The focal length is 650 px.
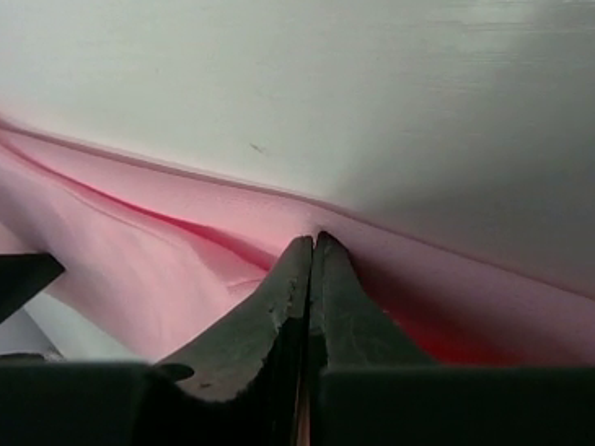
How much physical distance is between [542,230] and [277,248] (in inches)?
3.33

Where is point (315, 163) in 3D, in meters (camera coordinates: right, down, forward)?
(0.004, -0.013, 0.137)

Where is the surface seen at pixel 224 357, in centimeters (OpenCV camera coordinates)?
(-0.9, 1.7, 8.3)

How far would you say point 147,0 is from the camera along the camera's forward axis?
141mm

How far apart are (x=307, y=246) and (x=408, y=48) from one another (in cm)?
5.2

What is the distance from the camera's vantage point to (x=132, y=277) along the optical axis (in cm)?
30.6

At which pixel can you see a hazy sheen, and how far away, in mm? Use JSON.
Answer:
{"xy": [550, 13], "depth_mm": 77}

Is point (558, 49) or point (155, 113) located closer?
point (558, 49)

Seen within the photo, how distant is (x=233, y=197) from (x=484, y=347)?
76mm

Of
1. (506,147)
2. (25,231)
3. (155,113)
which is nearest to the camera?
(506,147)

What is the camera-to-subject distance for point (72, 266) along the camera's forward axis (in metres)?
0.385

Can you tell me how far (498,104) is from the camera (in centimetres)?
9.3

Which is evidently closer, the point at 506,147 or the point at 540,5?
the point at 540,5

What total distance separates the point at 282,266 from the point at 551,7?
67mm

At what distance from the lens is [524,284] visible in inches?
4.59

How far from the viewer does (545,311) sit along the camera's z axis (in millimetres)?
118

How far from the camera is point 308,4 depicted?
105 mm

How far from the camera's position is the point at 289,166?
14.6 cm
